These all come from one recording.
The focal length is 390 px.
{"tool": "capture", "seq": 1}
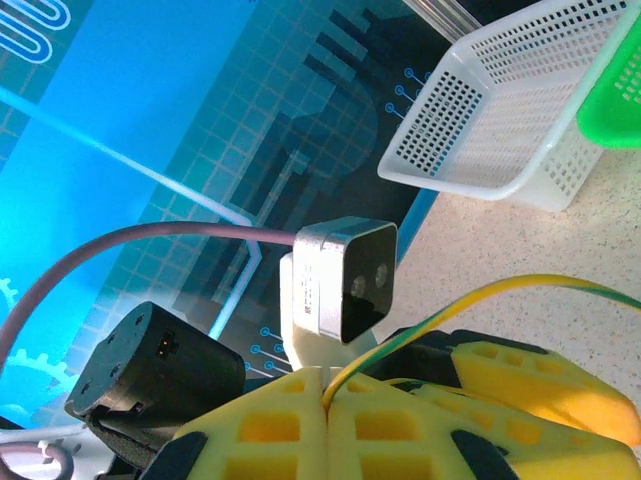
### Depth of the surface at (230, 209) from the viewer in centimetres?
Estimated at 65.7 cm.

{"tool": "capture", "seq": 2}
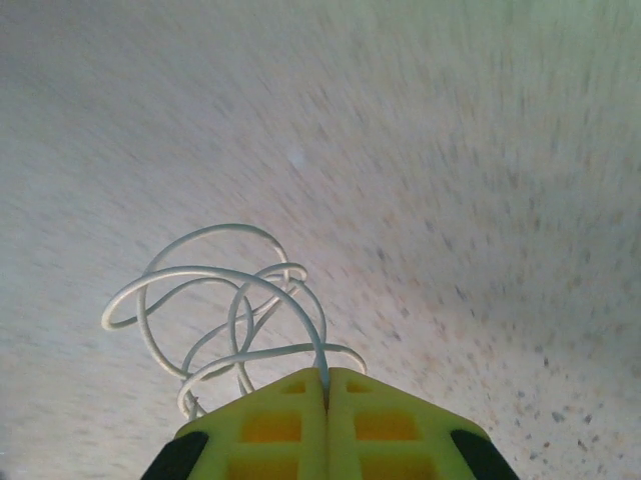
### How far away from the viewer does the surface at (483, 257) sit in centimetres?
Somewhere near 17.2 cm.

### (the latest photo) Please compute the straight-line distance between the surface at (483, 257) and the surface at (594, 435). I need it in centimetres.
I get 7.8 cm.

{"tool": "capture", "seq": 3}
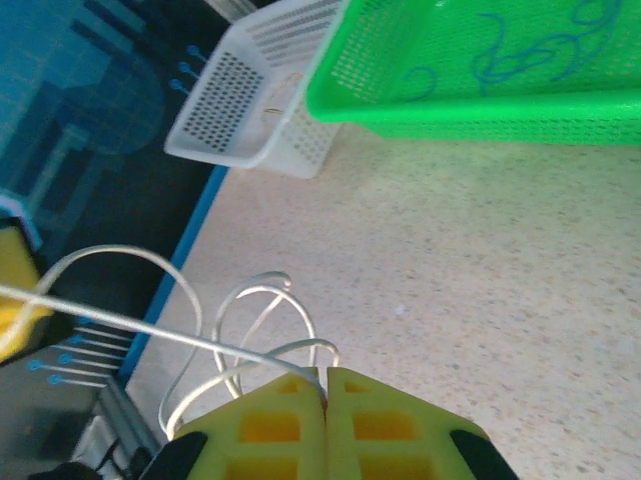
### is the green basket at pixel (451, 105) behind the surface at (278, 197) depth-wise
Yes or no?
no

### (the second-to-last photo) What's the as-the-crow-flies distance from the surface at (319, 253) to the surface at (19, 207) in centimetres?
Looks like 26.0 cm.

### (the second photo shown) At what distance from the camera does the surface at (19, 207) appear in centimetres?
The camera is 30.5 cm from the surface at (19, 207).

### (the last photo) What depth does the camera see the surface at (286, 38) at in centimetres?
It's 62.6 cm away.

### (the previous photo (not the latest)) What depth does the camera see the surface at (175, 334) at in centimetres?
The camera is 22.9 cm from the surface at (175, 334).

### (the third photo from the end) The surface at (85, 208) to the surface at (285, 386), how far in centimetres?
approx 62.9 cm

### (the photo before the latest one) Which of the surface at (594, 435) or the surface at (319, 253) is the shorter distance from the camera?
The surface at (594, 435) sits closer.

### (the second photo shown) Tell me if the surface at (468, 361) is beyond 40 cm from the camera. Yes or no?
no

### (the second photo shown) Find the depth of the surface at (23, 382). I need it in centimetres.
Approximately 27.3 cm.

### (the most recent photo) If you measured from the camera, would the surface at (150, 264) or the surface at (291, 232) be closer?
The nearer one is the surface at (291, 232).

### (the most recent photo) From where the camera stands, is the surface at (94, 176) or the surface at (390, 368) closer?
The surface at (390, 368), by the look of it.

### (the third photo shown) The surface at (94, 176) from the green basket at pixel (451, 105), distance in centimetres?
Best guess: 60.0 cm.

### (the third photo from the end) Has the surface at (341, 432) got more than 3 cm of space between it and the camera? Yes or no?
yes

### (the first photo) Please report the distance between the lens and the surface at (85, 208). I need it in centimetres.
Approximately 59.4 cm.

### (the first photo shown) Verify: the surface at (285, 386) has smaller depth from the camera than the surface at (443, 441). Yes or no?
no

